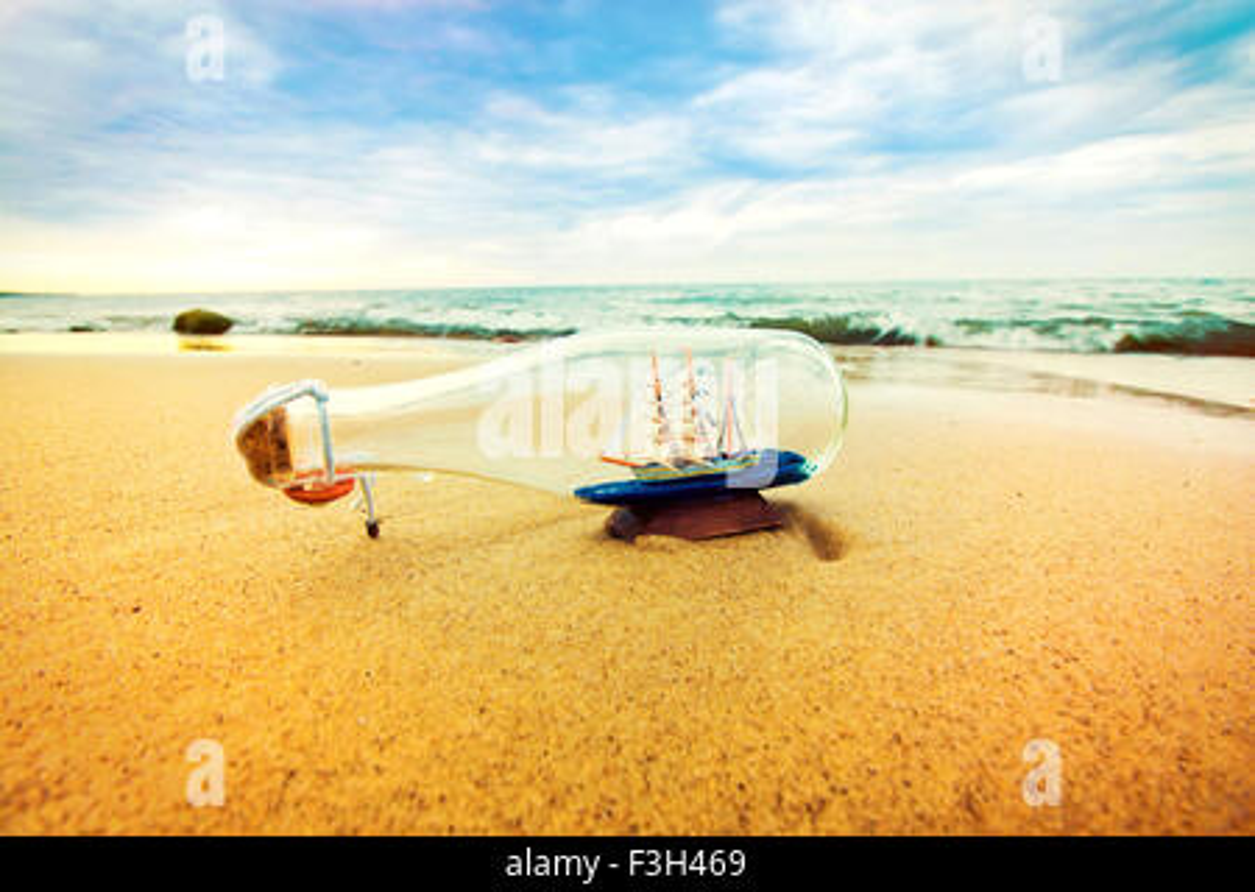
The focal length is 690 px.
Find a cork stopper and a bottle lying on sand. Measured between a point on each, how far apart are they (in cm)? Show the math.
Cork stopper: pixel (269, 447), depth ≈ 18.3 cm
Bottle lying on sand: pixel (570, 419), depth ≈ 23.7 cm
Gap in the image plane ≈ 7.6 cm
Depth gap = 23.7 - 18.3 = 5.4 cm
Total distance = √(gap in the image plane² + depth gap²) = √(7.6² + 5.4²) = 9.3 cm
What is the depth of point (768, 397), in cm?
26.6
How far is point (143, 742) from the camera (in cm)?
15.0
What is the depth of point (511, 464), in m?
0.221
